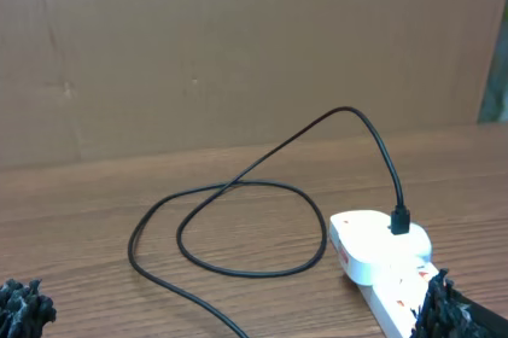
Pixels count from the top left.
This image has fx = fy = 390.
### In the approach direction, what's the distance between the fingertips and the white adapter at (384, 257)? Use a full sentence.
The approach-axis offset between the TCP and the white adapter at (384, 257) is 17.2 cm.

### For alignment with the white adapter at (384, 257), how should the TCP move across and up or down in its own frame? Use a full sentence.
To line the gripper up with the white adapter at (384, 257) in its own frame, it should move 11.7 cm right and 12.3 cm down.

